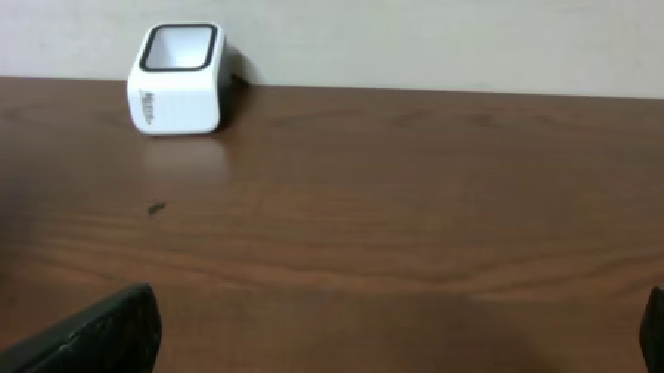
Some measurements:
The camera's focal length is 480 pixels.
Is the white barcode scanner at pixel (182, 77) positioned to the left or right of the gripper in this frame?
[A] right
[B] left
B
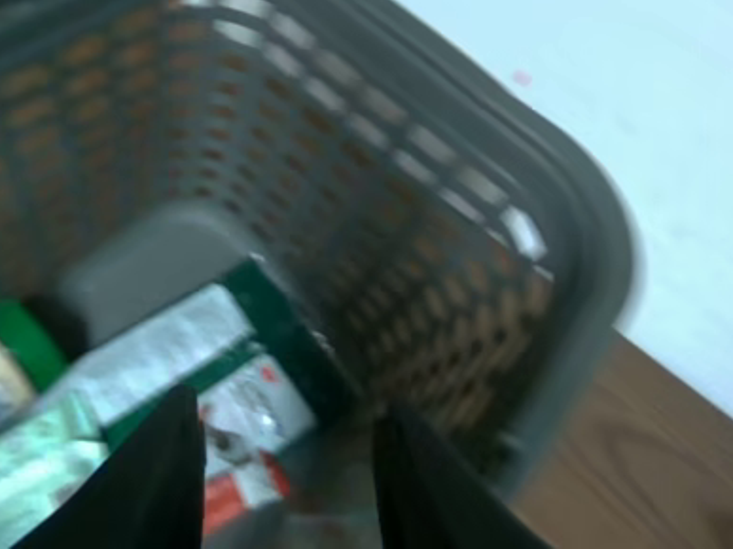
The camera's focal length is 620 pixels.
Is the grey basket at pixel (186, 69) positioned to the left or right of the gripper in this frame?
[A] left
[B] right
A
